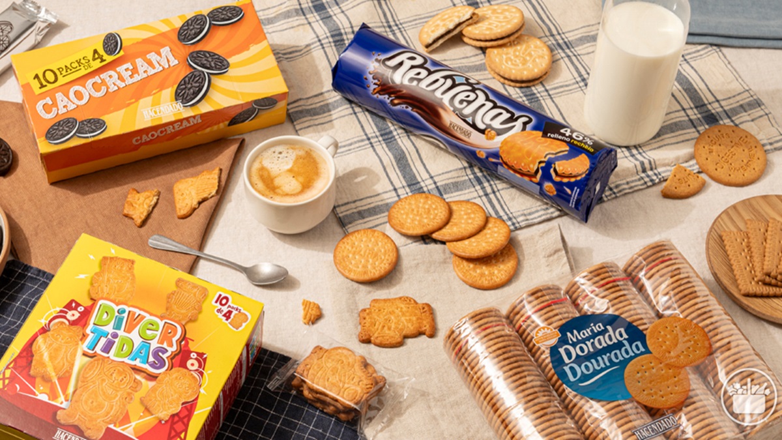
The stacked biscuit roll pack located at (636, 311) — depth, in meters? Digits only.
0.853

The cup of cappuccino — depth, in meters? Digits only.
0.937

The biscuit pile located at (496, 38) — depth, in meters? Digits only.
1.076

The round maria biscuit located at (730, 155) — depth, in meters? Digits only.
1.019

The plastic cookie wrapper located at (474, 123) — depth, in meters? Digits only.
0.986

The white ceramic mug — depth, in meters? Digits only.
0.922

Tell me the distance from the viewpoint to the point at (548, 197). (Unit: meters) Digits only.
0.974

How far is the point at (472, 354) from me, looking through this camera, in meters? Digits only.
0.846

